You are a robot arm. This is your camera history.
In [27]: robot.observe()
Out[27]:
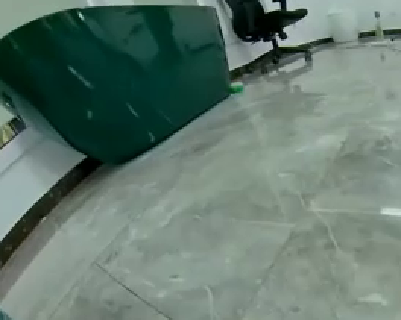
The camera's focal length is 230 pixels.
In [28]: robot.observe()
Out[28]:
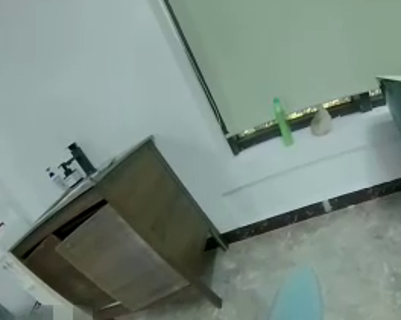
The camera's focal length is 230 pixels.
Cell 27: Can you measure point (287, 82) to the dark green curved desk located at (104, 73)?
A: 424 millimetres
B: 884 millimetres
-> B
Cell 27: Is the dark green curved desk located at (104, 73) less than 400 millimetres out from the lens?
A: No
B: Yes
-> A
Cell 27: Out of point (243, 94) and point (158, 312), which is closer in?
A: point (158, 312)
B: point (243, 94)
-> A
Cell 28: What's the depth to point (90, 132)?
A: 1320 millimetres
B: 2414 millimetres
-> A
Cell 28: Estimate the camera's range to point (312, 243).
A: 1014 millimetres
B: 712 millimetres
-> A
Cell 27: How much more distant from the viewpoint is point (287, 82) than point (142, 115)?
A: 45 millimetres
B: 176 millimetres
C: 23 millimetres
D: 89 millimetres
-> B
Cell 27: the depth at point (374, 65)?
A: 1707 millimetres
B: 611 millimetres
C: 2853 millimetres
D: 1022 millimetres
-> D
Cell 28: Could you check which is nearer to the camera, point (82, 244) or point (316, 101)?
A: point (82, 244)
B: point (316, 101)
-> A
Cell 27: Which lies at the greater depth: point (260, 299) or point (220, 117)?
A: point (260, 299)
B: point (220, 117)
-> B
